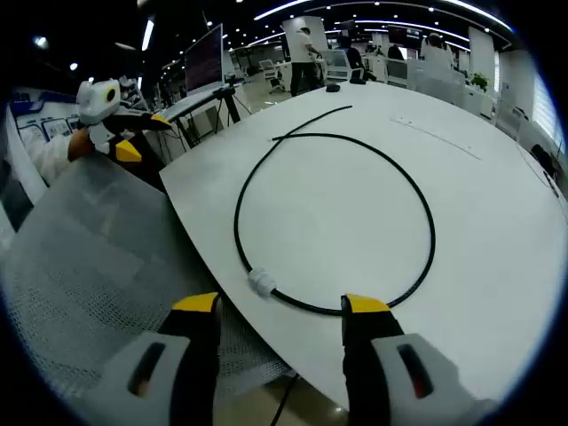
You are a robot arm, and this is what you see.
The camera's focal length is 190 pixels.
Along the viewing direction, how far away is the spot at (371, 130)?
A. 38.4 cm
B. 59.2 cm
A
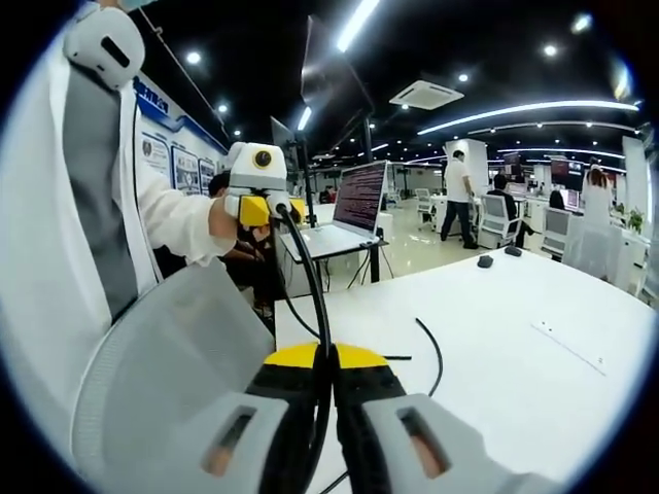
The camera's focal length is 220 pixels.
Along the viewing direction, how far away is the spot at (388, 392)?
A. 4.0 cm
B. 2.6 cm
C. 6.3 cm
C
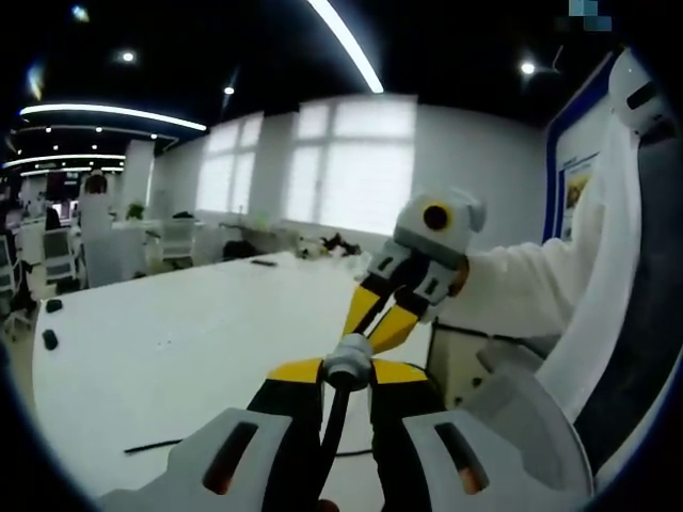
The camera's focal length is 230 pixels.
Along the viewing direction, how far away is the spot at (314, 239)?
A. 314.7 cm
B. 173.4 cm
B
